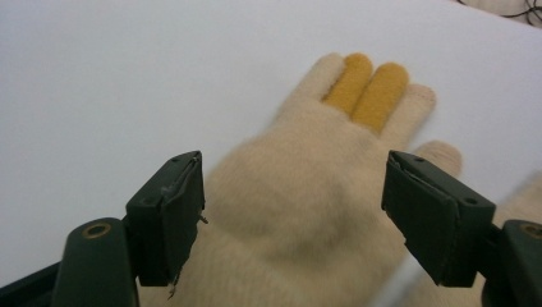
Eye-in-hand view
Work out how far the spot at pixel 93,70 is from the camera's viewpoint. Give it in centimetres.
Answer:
19.2 centimetres
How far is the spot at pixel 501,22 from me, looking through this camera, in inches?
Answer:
9.4 inches
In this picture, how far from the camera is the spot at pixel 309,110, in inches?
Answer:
6.5 inches
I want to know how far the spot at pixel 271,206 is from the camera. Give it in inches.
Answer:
5.1 inches
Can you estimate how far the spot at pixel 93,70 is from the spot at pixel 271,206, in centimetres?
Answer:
16.1 centimetres
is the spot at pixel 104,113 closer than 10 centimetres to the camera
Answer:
no
